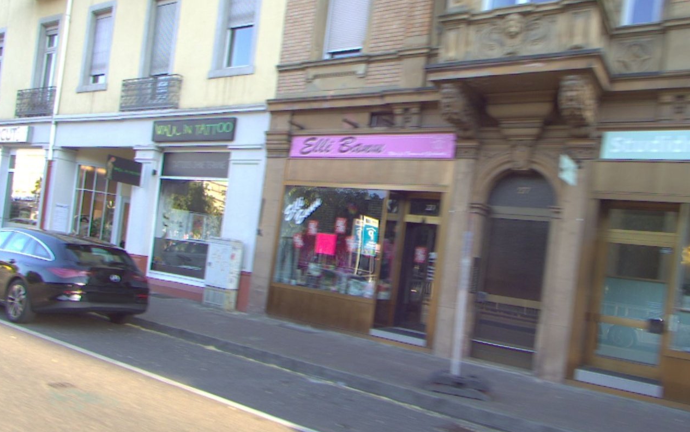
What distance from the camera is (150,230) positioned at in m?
14.7

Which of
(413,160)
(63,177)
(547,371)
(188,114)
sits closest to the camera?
(547,371)

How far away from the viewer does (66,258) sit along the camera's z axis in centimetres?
861

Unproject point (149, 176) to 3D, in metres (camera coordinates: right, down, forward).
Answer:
(-5.05, -0.94, 14.78)

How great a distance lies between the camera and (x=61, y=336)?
8021 mm

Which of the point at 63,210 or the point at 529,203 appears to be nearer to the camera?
the point at 529,203

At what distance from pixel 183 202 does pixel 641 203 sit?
43.8 feet

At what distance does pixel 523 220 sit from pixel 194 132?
8.36 metres

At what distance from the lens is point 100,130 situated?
16.4 metres

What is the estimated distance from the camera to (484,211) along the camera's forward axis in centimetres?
920

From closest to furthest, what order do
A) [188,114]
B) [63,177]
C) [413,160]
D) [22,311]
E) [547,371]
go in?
[547,371] → [22,311] → [413,160] → [188,114] → [63,177]

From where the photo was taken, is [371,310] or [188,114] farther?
[188,114]

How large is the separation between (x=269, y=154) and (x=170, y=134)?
11.7ft

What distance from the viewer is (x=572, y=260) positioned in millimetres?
7955

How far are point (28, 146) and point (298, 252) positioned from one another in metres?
11.6

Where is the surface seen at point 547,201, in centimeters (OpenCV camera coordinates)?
(335, -24, 868)

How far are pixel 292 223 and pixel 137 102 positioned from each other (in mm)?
6212

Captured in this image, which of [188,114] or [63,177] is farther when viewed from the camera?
[63,177]

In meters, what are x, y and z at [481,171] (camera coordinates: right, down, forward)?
(2.35, -0.73, 9.14)

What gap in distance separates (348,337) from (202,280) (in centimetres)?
486

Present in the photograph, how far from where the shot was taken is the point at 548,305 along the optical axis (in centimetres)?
812

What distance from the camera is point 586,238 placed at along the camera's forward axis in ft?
25.8

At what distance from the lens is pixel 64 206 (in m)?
17.7
